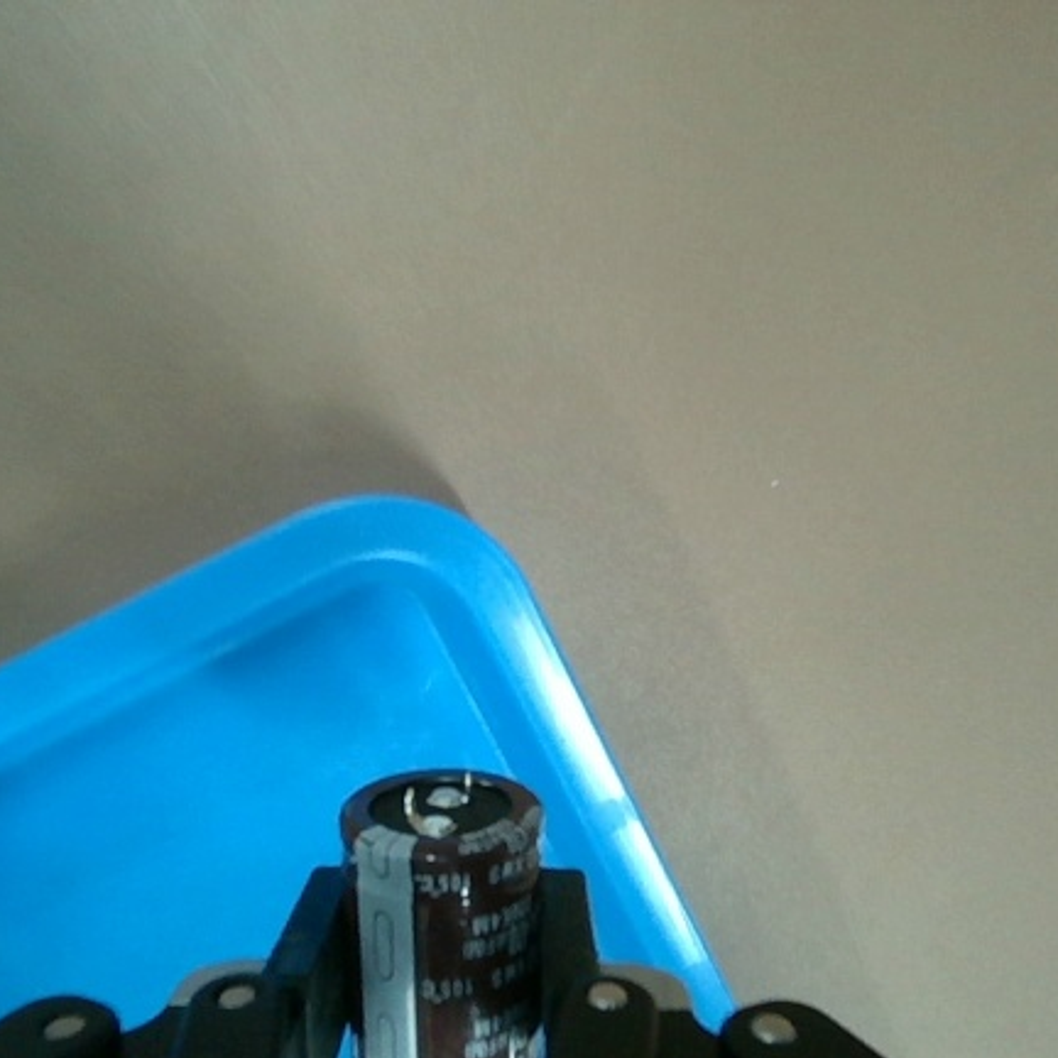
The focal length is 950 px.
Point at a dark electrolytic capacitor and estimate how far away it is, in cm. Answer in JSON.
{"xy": [442, 941], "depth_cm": 12.7}
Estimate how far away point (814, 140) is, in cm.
22.7
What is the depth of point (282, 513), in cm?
22.6
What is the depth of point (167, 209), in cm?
20.8
